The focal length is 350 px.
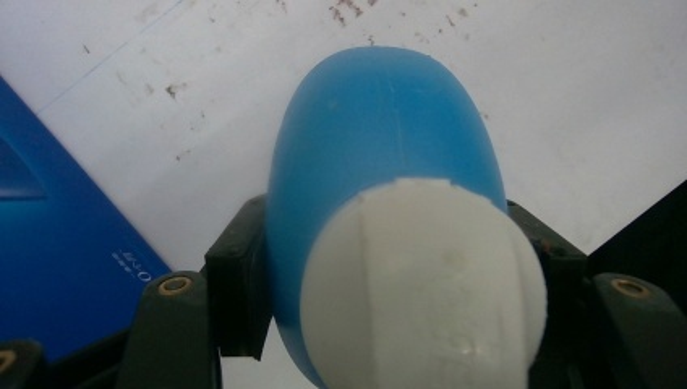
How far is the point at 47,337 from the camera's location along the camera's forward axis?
0.425 ft

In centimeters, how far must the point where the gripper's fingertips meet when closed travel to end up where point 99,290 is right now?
14.2

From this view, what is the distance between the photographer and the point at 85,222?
189mm

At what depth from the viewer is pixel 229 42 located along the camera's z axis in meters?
0.22

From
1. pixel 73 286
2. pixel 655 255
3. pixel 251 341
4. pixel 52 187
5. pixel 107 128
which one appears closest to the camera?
pixel 251 341

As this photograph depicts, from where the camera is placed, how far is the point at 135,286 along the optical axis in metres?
0.19

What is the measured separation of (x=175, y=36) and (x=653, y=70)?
31.6cm

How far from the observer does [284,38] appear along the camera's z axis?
8.83 inches

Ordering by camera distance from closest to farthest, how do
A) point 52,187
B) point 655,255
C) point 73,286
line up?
point 73,286, point 52,187, point 655,255

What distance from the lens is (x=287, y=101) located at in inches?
8.92

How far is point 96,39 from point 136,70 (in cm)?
3.1

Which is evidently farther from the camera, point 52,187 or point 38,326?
point 52,187

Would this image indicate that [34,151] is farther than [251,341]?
Yes

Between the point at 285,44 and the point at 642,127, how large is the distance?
0.25 m

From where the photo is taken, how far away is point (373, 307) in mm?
53

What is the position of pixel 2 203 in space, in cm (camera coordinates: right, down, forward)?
(-15.0, 0.4, 15.4)

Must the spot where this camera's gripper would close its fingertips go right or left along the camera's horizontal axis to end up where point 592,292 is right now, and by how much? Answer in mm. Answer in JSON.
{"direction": "right", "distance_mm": 39}

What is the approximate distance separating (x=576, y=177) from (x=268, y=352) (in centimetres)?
24.0

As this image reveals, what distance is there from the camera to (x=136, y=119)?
224 mm

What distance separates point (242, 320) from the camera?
0.07 meters

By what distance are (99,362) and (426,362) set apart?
59 millimetres

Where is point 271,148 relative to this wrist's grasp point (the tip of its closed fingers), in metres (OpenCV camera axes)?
(-0.056, -0.038, 0.114)

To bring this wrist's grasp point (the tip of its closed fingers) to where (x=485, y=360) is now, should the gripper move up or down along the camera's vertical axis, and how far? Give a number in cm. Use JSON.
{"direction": "down", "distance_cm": 1.6}

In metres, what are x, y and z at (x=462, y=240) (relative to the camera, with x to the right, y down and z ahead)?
(0.019, 0.007, 0.055)

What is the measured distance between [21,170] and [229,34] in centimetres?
13.5

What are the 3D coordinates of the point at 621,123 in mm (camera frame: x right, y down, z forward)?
(189, -48, 237)

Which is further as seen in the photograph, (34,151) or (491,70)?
(491,70)
